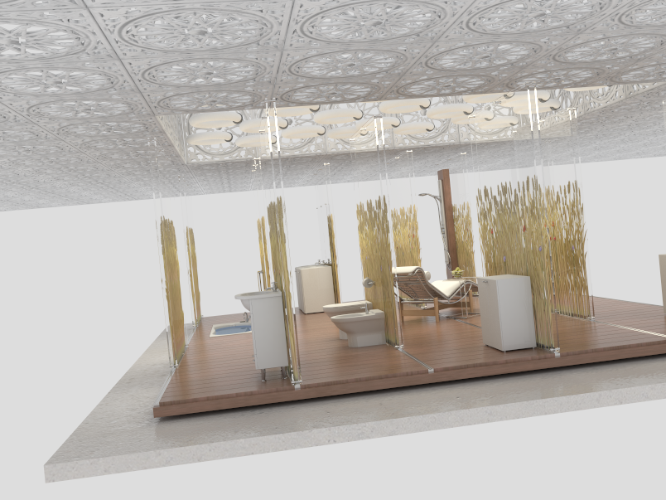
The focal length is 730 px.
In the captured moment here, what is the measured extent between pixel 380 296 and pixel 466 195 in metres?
5.17

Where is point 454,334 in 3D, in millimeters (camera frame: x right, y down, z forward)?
(1464, 1020, 8845)

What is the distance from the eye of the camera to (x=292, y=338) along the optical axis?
6730 mm

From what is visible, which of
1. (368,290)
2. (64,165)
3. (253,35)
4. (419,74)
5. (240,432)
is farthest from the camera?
(64,165)

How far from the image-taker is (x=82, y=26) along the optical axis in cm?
474

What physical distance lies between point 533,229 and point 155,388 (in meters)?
4.39

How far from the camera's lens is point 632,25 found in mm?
5921

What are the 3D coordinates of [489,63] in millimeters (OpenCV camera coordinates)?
(1477, -1754, 6869)

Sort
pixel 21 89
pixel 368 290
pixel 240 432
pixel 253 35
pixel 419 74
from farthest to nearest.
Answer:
pixel 368 290, pixel 419 74, pixel 21 89, pixel 240 432, pixel 253 35

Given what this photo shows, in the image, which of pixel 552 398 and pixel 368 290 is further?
pixel 368 290

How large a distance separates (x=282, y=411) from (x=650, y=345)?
11.9 ft

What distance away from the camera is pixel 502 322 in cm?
730

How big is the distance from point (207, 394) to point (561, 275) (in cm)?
509

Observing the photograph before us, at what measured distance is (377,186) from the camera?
8.30 meters

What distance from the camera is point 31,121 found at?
7.67 meters

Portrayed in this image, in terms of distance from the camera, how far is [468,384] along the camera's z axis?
6778mm

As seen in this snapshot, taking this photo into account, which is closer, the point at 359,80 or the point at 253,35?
the point at 253,35

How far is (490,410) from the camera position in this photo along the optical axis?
590cm

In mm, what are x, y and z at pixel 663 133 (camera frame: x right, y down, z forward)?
(6841, -2397, 15032)

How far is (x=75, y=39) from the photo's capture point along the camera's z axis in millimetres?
4976

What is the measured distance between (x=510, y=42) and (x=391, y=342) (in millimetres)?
3656

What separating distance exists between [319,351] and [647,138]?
35.0ft
